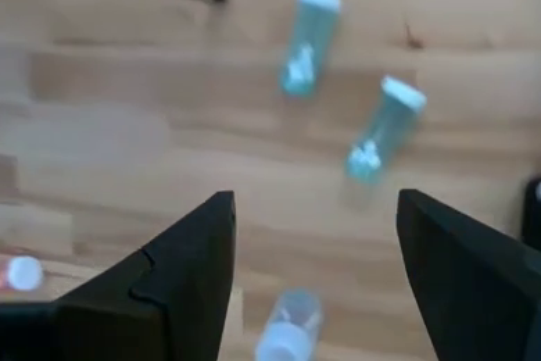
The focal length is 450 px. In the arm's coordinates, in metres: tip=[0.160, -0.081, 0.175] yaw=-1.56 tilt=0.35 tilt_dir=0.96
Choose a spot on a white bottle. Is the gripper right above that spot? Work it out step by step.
White bottle: pixel (297, 313)
Spot straight below the gripper: (381, 114)
Gap right in the picture ~ -0.053 m
Gap up in the picture ~ -0.143 m
Picture right, in the arm's axes = (cos(yaw), sin(yaw)) = (cos(-1.56), sin(-1.56)) = (0.011, -1.000)
Picture up, in the arm's axes = (-sin(yaw), cos(yaw)) = (1.000, 0.011)
Move = gap right * picture right + gap up * picture up = -0.053 * (0.011, -1.000) + (-0.143) * (1.000, 0.011) = (-0.144, 0.051) m
New position = tip + move = (0.160, -0.081) + (-0.144, 0.051) = (0.016, -0.030) m
Distance to move = sqrt((-0.144)**2 + 0.051**2) = 0.153 m
Lined up (within 0.02 m)? 0.153 >= 0.02, so no
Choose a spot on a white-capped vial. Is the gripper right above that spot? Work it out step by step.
White-capped vial: pixel (402, 100)
Spot straight below the gripper: (381, 114)
Gap right in the picture ~ 0.013 m
Gap up in the picture ~ 0.009 m
Picture right, in the arm's axes = (cos(yaw), sin(yaw)) = (cos(-1.56), sin(-1.56)) = (0.011, -1.000)
Picture up, in the arm's axes = (-sin(yaw), cos(yaw)) = (1.000, 0.011)
Move = gap right * picture right + gap up * picture up = 0.013 * (0.011, -1.000) + 0.009 * (1.000, 0.011) = (0.009, -0.013) m
New position = tip + move = (0.160, -0.081) + (0.009, -0.013) = (0.169, -0.094) m
Distance to move = sqrt(0.009**2 + (-0.013)**2) = 0.016 m
Lined up (within 0.02 m)? 0.016 < 0.02, so yes
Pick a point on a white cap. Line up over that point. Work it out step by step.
White cap: pixel (24, 267)
Spot straight below the gripper: (381, 114)
Gap right in the picture ~ -0.276 m
Gap up in the picture ~ -0.132 m
Picture right, in the arm's axes = (cos(yaw), sin(yaw)) = (cos(-1.56), sin(-1.56)) = (0.011, -1.000)
Picture up, in the arm's axes = (-sin(yaw), cos(yaw)) = (1.000, 0.011)
Move = gap right * picture right + gap up * picture up = -0.276 * (0.011, -1.000) + (-0.132) * (1.000, 0.011) = (-0.135, 0.275) m
New position = tip + move = (0.160, -0.081) + (-0.135, 0.275) = (0.025, 0.194) m
Distance to move = sqrt((-0.135)**2 + 0.275**2) = 0.306 m
Lined up before the move (within 0.02 m)? 0.306 >= 0.02, so no
